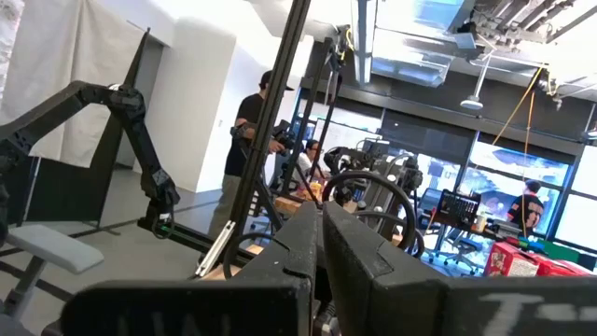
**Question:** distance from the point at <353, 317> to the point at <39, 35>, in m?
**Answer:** ~2.74 m

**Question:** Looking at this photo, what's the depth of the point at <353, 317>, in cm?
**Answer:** ~7 cm

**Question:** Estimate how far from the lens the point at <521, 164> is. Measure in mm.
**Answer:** ~4129 mm

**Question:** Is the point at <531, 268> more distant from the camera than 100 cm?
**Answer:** no

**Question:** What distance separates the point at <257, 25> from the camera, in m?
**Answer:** ~4.57 m

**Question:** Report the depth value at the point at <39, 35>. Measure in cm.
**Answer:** ~200 cm

